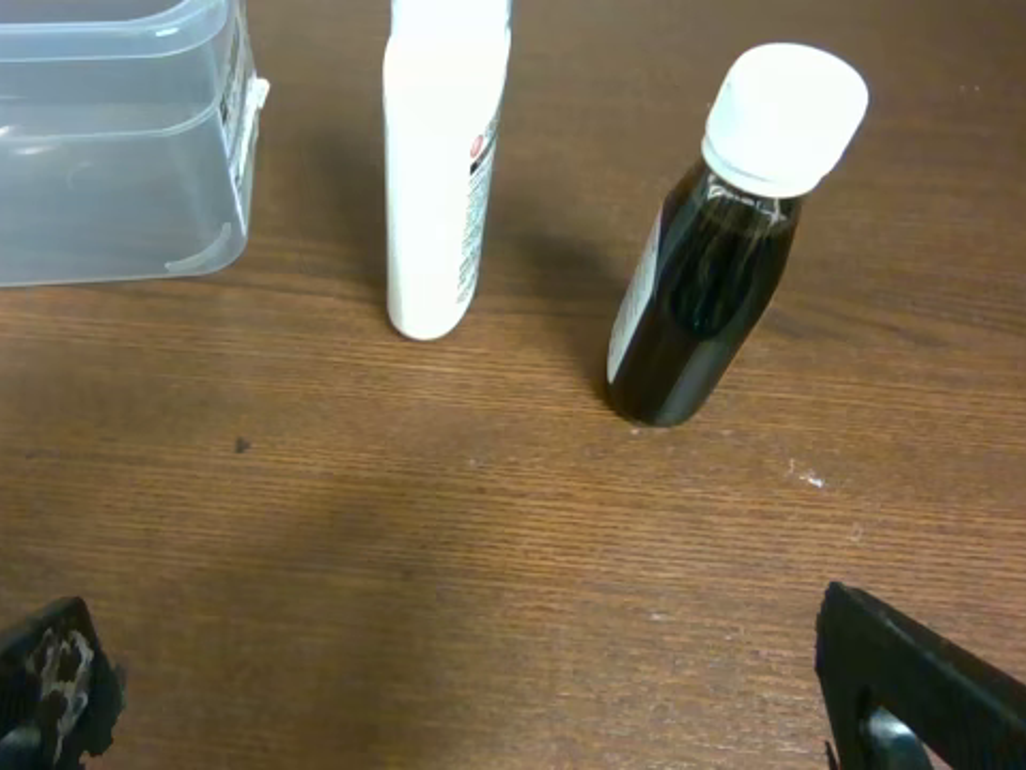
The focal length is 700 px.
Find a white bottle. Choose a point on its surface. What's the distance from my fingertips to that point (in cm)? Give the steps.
Where the fingertips would meet: pixel (428, 637), depth ≈ 9.5 cm
White bottle: pixel (447, 161), depth ≈ 18.4 cm
Forward = object depth − fingertip depth = 18.4 − 9.5 = 8.9 cm
Right of the fingertips ≈ 0.5 cm
Down from the fingertips ≈ -9.3 cm
Total distance = √(forward² + right² + down²) = √(8.9² + 0.5² + (-9.3)²) = 12.9 cm
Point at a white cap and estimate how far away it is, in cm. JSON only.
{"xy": [787, 118], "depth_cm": 14.9}
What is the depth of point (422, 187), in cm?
19.1
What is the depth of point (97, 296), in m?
0.257
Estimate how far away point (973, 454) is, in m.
0.230
